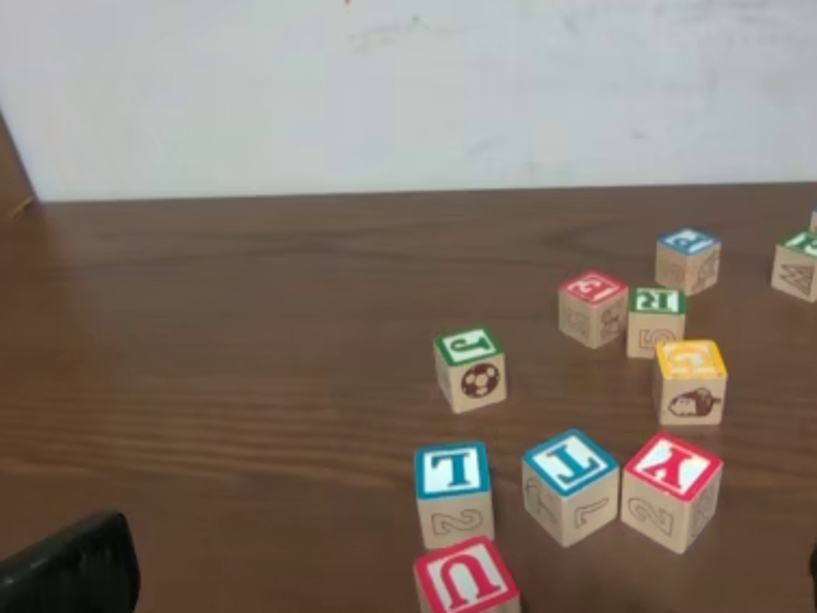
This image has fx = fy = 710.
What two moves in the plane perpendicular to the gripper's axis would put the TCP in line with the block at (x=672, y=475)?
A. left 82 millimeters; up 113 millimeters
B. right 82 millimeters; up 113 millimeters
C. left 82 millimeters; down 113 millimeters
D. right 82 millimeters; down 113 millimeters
D
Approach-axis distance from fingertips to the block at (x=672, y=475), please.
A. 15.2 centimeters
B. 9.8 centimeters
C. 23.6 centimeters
A
